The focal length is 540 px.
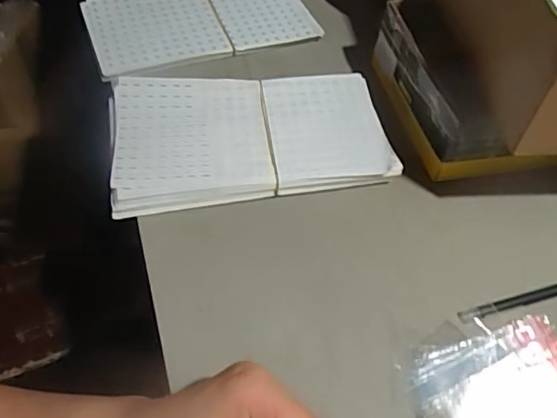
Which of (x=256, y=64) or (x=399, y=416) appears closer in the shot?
(x=399, y=416)

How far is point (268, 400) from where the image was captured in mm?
272

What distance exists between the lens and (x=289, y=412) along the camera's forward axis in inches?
10.63

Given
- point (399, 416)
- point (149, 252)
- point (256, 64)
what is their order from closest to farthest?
point (399, 416), point (149, 252), point (256, 64)

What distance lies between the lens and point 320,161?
1.516ft

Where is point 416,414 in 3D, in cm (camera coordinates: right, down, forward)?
(8.8, 13.1, 35.5)

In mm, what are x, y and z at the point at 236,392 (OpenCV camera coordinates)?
(-21, 91, 275)

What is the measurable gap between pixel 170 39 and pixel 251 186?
299 millimetres

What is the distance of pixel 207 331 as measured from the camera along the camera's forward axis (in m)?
0.384

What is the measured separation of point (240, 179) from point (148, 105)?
4.92 inches

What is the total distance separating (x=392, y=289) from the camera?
0.401 m

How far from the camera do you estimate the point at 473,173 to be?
0.479m

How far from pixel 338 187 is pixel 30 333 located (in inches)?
18.05

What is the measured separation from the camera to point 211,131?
0.480 m

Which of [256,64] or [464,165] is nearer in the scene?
[464,165]

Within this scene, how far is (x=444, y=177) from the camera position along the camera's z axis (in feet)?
1.558

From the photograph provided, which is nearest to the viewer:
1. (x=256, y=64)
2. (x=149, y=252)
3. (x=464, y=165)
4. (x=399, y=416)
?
(x=399, y=416)

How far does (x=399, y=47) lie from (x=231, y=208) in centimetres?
22.1

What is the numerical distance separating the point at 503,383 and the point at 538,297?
8.3 centimetres

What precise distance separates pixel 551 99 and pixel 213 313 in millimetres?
271

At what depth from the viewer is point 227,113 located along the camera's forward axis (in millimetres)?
496

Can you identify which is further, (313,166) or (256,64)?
(256,64)

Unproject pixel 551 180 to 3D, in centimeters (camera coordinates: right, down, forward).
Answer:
(24.4, -2.5, 49.0)
